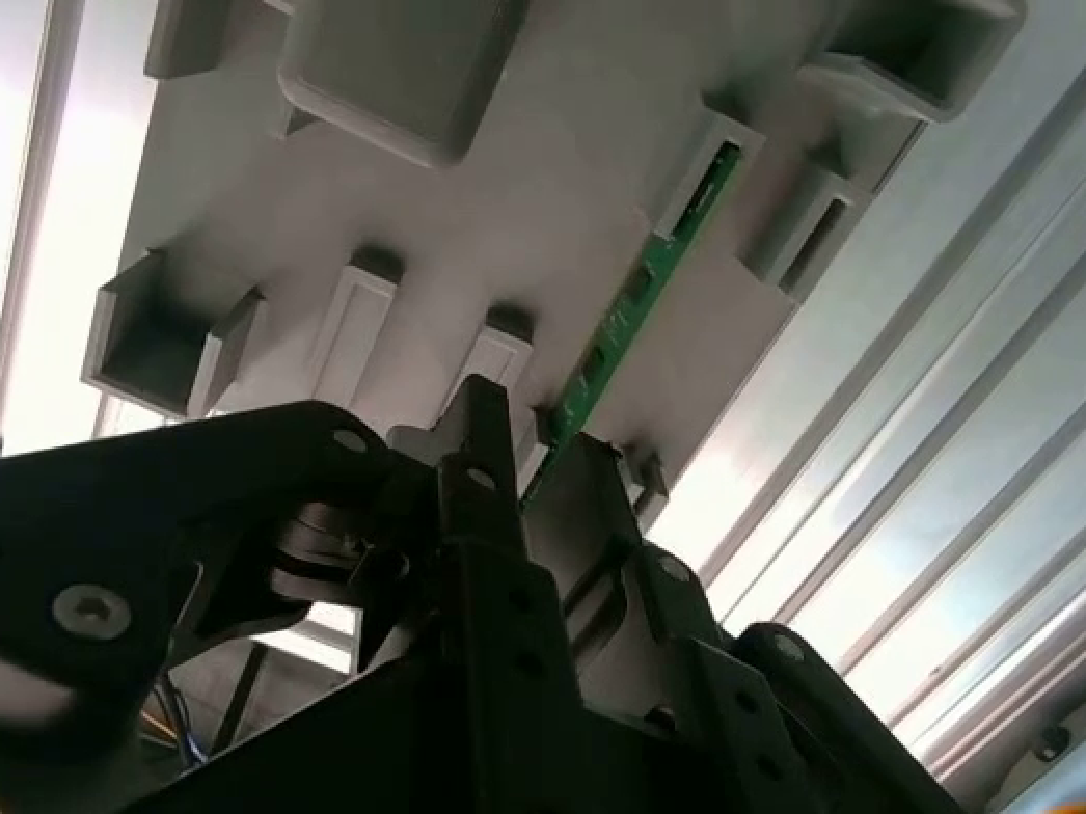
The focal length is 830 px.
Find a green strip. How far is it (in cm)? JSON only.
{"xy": [663, 254], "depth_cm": 24.3}
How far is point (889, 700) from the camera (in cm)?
36.5
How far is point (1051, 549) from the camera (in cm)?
31.8
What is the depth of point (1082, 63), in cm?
23.3
